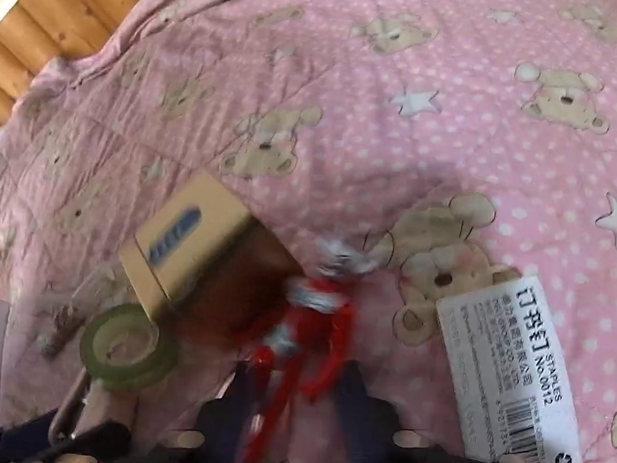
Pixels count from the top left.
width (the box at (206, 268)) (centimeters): 4.9
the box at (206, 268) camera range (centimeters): 11.6
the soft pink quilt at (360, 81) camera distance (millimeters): 189
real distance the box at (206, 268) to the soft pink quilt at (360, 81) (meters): 0.154
